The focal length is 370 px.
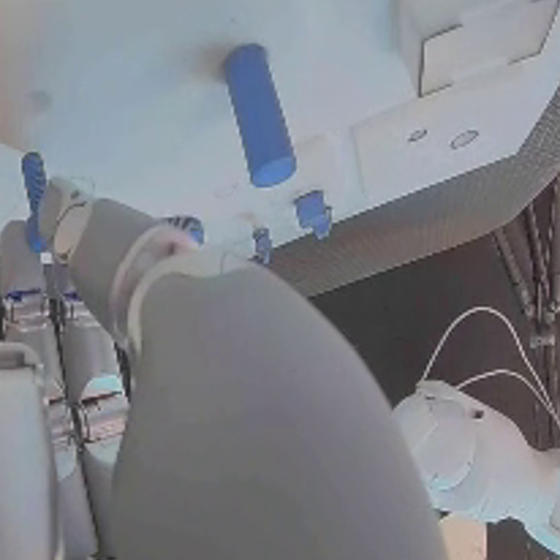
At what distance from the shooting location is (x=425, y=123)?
0.226 metres

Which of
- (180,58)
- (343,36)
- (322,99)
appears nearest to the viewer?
(180,58)

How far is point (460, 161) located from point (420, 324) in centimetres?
51.7

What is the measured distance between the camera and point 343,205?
332 mm

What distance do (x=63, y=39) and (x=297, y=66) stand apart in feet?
0.320

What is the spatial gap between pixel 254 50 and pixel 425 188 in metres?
0.289

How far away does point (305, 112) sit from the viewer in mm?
191

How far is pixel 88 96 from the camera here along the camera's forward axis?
116mm

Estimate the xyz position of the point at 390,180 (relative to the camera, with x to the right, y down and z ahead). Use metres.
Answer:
(0.094, -0.067, 0.310)

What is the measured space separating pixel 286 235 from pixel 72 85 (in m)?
0.284

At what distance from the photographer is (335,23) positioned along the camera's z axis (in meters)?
0.140

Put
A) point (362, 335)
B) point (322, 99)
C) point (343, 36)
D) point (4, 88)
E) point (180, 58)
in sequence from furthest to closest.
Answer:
point (362, 335) > point (322, 99) > point (343, 36) > point (180, 58) > point (4, 88)

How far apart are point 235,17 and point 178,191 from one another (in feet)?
0.394

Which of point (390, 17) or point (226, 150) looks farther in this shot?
point (226, 150)

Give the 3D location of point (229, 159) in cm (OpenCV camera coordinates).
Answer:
(-2.7, -5.5, 20.5)

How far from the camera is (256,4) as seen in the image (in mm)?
115

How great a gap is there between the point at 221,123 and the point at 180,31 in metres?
0.058

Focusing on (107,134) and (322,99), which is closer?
(107,134)

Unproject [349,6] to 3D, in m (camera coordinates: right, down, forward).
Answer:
(0.032, -0.085, 0.134)

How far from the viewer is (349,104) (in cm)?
19.5

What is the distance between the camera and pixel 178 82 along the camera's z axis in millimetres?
130

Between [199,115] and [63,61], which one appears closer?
[63,61]

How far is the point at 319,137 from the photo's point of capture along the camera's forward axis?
0.217 metres
